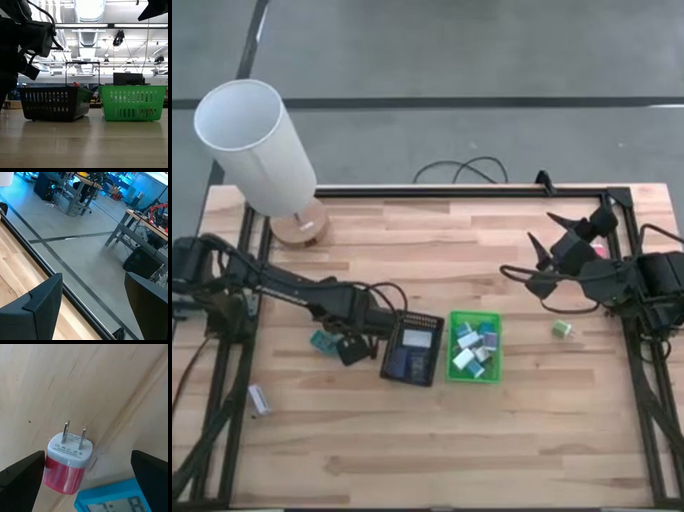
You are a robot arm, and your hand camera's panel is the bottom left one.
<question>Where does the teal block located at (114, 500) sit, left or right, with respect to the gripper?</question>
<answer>right</answer>
